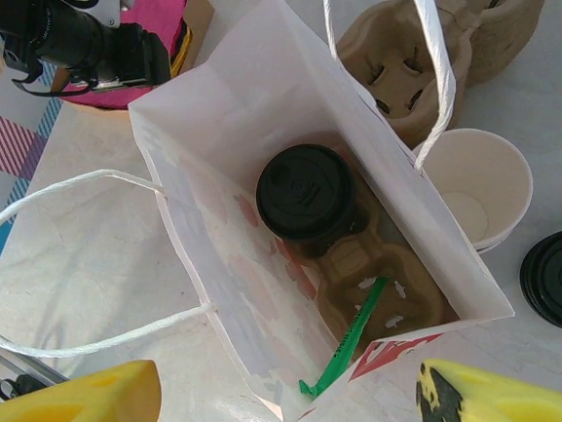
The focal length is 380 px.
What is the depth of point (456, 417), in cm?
7.2
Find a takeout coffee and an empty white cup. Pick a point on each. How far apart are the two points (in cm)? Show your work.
Takeout coffee: at (305, 191), depth ≈ 32.0 cm
Empty white cup: at (480, 186), depth ≈ 32.3 cm
Difference in the image plane ≈ 14.9 cm
Depth difference = 32.3 - 32.0 = 0.3 cm
Straight-line distance = √(difference in the image plane² + depth difference²) = √(14.9² + 0.3²) = 14.9 cm
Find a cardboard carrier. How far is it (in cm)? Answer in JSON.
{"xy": [418, 298], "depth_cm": 37.1}
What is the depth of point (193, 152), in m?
0.295
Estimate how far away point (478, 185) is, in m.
0.326
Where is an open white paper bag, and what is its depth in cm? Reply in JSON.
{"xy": [218, 224], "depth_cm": 27.5}
